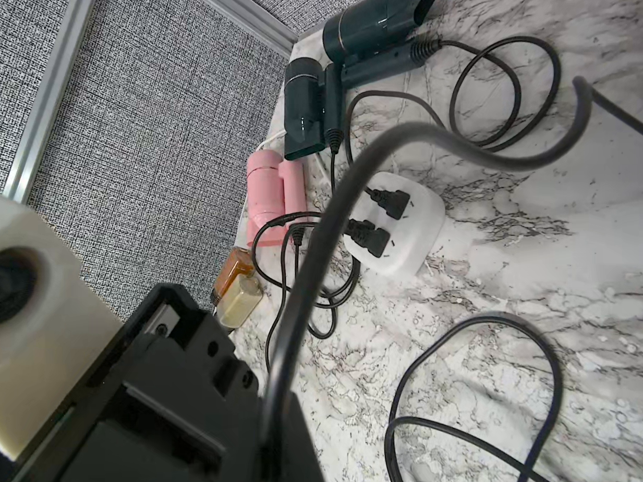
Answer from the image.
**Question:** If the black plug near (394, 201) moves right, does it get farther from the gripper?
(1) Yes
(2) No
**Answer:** 1

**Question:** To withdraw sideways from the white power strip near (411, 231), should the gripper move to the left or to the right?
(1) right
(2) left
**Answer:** 2

